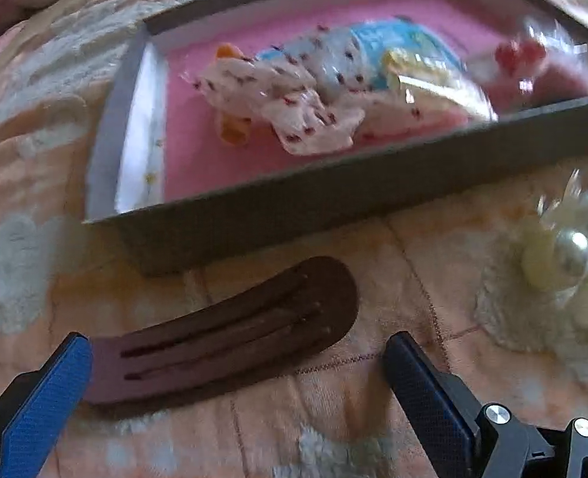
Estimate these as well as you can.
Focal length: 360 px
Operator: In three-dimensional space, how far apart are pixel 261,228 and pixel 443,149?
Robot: 7.0 centimeters
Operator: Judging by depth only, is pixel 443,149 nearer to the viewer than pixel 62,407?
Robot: no
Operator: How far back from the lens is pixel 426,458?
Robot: 9.6 centimeters
